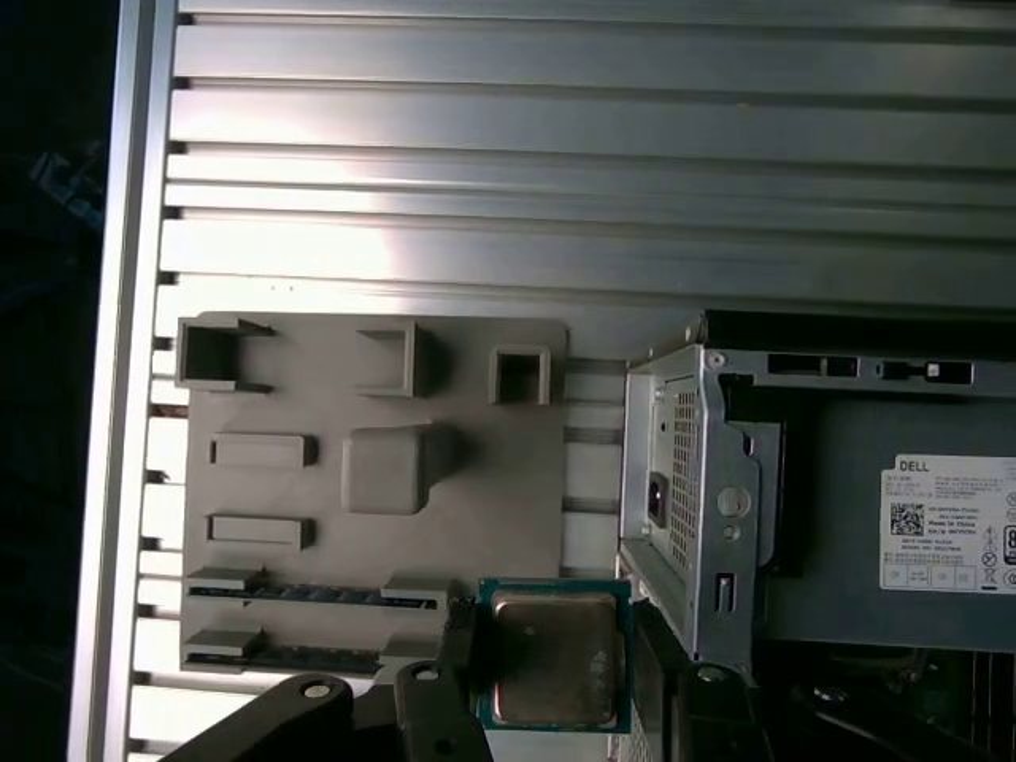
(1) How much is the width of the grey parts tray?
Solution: Roughly 8.6 inches.
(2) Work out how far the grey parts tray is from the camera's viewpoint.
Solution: Roughly 8.6 inches.
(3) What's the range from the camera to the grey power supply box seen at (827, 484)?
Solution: Roughly 7.8 inches.
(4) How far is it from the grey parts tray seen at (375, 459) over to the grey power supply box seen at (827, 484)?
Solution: Roughly 5.8 inches.
